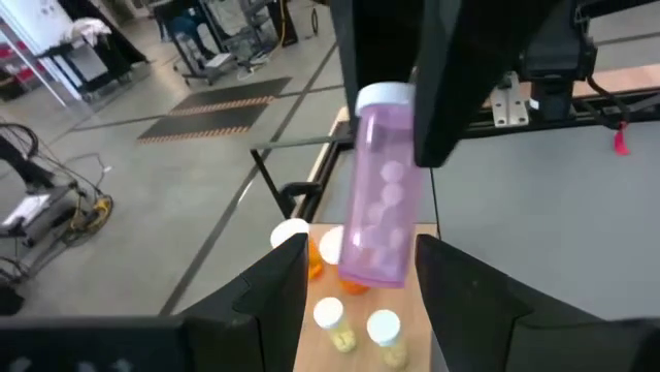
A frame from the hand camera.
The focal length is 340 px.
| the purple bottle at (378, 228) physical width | 0.021 m. |
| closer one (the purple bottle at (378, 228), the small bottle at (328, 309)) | The purple bottle. |
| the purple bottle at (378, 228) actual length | 0.062 m. |
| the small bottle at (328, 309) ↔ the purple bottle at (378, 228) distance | 0.209 m. |
